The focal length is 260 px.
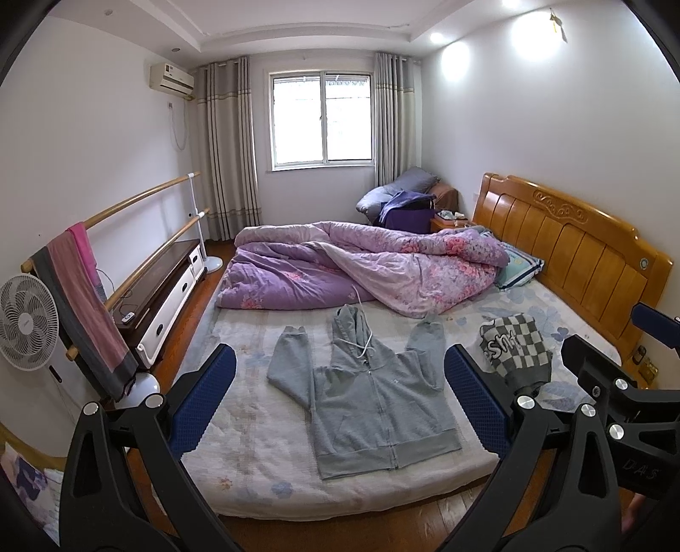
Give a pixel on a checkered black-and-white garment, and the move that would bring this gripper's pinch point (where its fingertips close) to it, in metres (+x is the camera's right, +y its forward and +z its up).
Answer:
(515, 351), offset (0.635, 0.619, -0.251)

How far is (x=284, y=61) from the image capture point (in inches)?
100.52

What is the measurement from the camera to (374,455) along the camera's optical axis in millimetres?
611

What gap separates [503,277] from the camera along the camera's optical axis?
4.595ft

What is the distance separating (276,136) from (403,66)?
2114 millimetres

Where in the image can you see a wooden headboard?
[565,255]

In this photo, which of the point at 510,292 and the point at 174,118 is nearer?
the point at 510,292

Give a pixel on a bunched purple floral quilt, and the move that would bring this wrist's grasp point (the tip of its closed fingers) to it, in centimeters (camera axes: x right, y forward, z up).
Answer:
(340, 267), offset (0.5, 128.8, 6.4)

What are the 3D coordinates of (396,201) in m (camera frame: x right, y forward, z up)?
(0.617, 2.699, 0.776)

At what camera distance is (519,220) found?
1.596m

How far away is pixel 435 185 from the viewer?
2.912 m

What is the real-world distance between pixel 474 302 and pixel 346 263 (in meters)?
0.744

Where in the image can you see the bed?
[238,381]

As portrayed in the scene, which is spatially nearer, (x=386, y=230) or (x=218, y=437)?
(x=218, y=437)

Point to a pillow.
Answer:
(519, 263)

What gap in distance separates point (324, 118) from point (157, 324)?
3.130 metres

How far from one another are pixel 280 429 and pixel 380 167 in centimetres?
338.5

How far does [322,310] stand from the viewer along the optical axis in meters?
1.260

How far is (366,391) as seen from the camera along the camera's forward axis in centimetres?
83.1

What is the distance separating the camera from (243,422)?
0.702m

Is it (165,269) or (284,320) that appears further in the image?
(165,269)

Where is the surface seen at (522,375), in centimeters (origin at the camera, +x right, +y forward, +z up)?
(63.0, 67.6, -35.4)

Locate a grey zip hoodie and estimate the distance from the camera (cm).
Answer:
[373, 404], 78.4 cm
